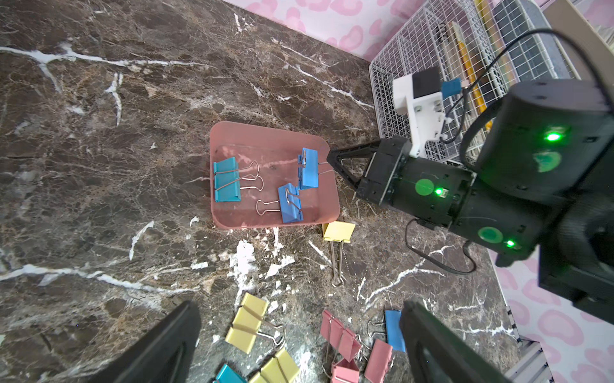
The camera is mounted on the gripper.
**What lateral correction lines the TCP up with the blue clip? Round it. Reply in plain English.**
0.01 m to the right to line up with the blue clip.

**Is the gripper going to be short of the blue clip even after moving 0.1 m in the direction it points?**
yes

